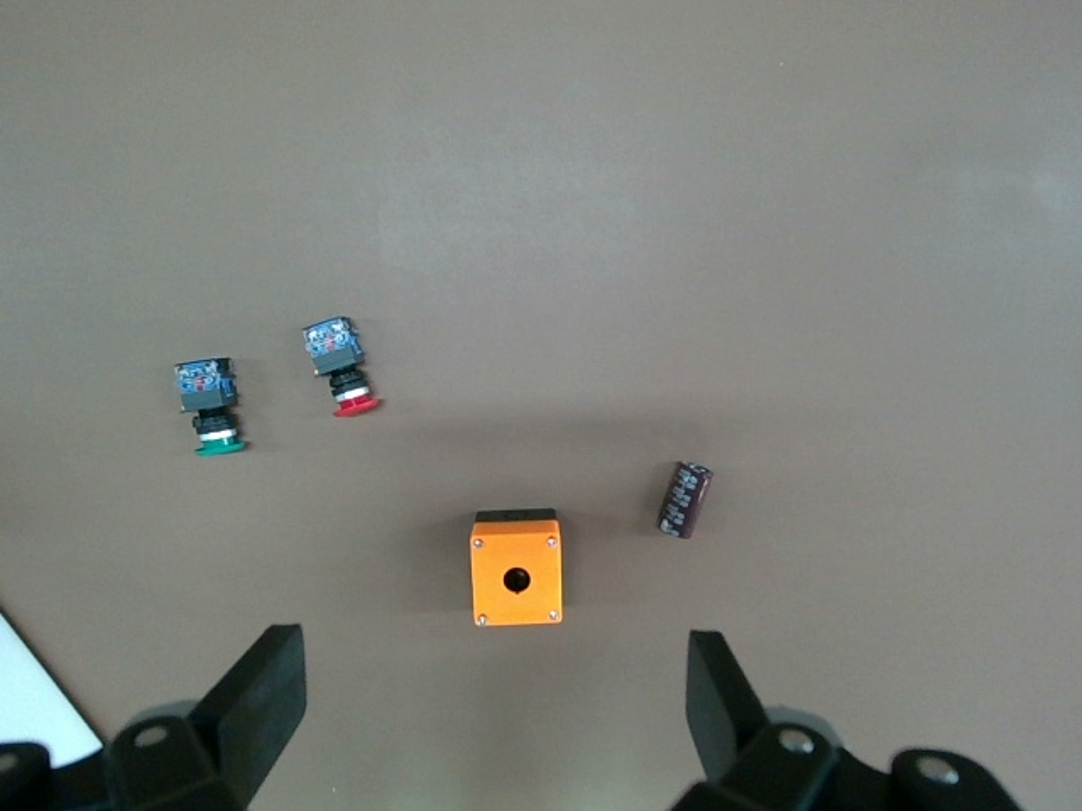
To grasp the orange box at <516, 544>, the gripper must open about 7.1 cm.
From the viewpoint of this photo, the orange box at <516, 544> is 52.3 cm away.
